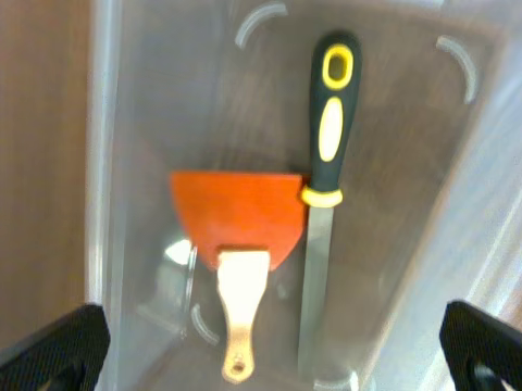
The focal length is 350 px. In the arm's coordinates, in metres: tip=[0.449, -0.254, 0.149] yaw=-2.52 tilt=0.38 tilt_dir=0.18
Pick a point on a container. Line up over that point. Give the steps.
Container: pixel (487, 118)
Where the gripper would land: (357, 184)
Offset right in the image ~ 0.071 m
Offset up in the image ~ 0.045 m
Image right, in the arm's axes = (cos(yaw), sin(yaw)) = (cos(-2.52), sin(-2.52)) = (-0.813, -0.582)
Image up, in the arm's axes = (-sin(yaw), cos(yaw)) = (0.582, -0.813)
Move = offset right * image right + offset up * image up = 0.071 * (-0.813, -0.582) + 0.045 * (0.582, -0.813) = (-0.032, -0.078) m
Goal = tip + move = (0.449, -0.254) + (-0.032, -0.078) = (0.417, -0.332) m
Distance to move = sqrt((-0.032)**2 + (-0.078)**2) = 0.084 m
Lined up already (within 0.02 m)? 0.084 >= 0.02, so no
